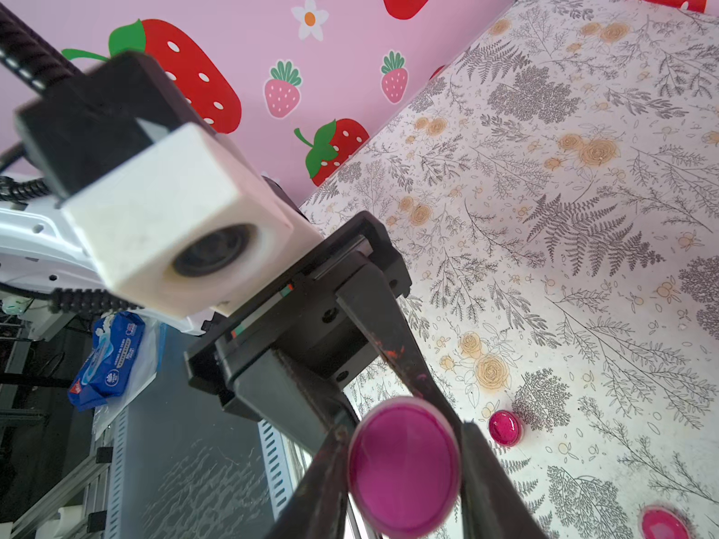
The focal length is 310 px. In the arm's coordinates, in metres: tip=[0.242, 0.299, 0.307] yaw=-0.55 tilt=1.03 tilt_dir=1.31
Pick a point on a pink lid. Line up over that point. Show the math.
Pink lid: at (405, 469)
Where the gripper would land: (403, 444)
Offset right in the picture ≈ 0.006 m
Offset up in the picture ≈ -0.006 m
Picture right, in the arm's axes = (cos(yaw), sin(yaw)) = (cos(-0.55), sin(-0.55)) = (0.853, -0.523)
Picture up, in the arm's axes = (-sin(yaw), cos(yaw)) = (0.523, 0.853)
Move = offset right × picture right + offset up × picture up = 0.006 × (0.853, -0.523) + (-0.006) × (0.523, 0.853) = (0.002, -0.008) m
Target = tip + move = (0.242, 0.299) + (0.002, -0.008) = (0.244, 0.291) m
Length of the move = √(0.002² + (-0.008)²) = 0.008 m
Lined up to begin with (within 0.02 m)? 0.008 < 0.02, so yes
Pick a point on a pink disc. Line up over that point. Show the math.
Pink disc: at (506, 429)
Where the gripper would land: (403, 444)
Offset right in the picture ≈ -0.009 m, after correcting for the viewing angle (in raw pixels, the point is right of the landing spot)
Offset up in the picture ≈ 0.017 m
Picture right, in the arm's axes = (cos(yaw), sin(yaw)) = (cos(-0.55), sin(-0.55)) = (0.853, -0.523)
Picture up, in the arm's axes = (-sin(yaw), cos(yaw)) = (0.523, 0.853)
Move = offset right × picture right + offset up × picture up = -0.009 × (0.853, -0.523) + 0.017 × (0.523, 0.853) = (0.001, 0.019) m
Target = tip + move = (0.242, 0.299) + (0.001, 0.019) = (0.243, 0.318) m
Length of the move = √(0.001² + 0.019²) = 0.019 m
Lined up to begin with (within 0.02 m)? 0.019 < 0.02, so yes
